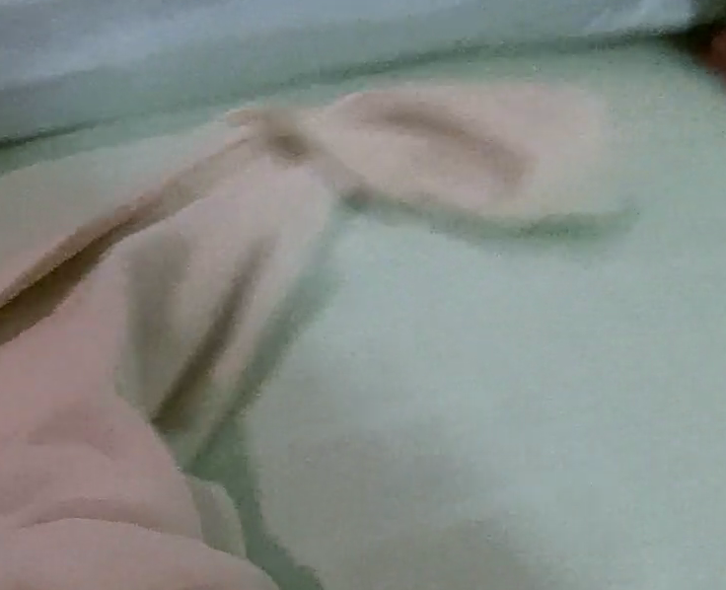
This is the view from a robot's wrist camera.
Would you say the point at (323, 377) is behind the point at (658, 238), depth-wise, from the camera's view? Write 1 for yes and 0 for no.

0

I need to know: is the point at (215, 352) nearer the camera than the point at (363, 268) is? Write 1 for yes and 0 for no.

1

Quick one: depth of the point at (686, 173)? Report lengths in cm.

41.7 centimetres.

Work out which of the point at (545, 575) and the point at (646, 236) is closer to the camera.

The point at (545, 575).

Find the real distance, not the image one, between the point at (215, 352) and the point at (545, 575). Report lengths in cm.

14.1 centimetres.

